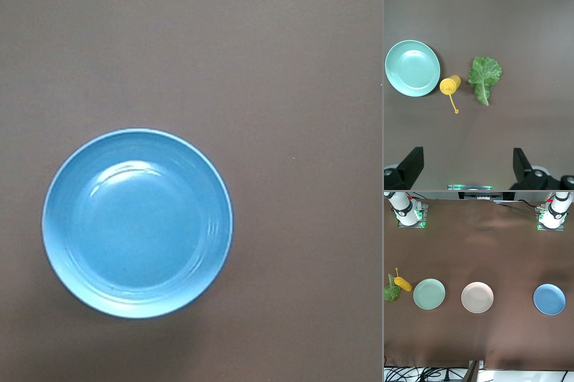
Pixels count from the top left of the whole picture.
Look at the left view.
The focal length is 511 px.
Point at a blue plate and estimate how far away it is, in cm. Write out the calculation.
Pixel: (138, 222)
Endpoints: (42, 223), (233, 223)
Apparent size = 233 − 42 = 191 px
Physical size ≈ 19.9 cm
Distance = focal length × physical size ÷ apparent size = 511 × 19.9 ÷ 191 = 53.2 cm
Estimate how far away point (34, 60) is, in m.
0.53
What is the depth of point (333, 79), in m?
0.54
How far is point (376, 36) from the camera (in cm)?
53.2
